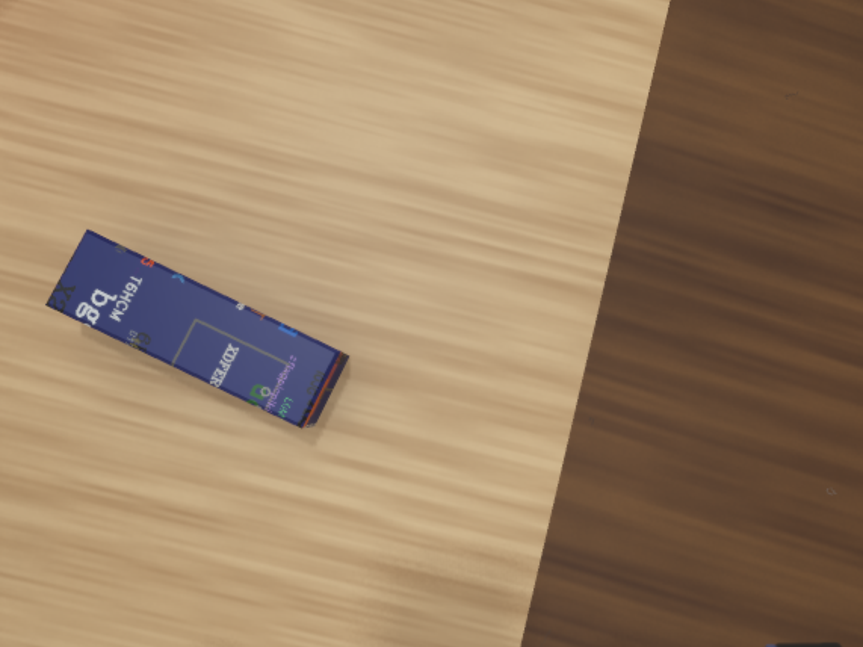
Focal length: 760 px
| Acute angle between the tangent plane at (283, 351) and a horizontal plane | 0 degrees |
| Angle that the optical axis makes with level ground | 84 degrees |
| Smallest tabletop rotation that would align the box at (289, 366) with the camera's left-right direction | 26 degrees |
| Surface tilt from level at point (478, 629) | 0 degrees |
